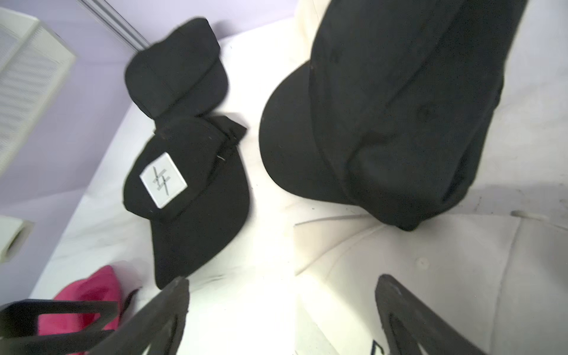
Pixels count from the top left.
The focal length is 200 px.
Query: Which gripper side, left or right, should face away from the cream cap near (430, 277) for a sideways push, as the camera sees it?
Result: left
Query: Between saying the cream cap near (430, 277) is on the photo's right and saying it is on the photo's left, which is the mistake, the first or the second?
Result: the second
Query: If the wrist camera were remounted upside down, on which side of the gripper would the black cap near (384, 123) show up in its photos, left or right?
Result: left
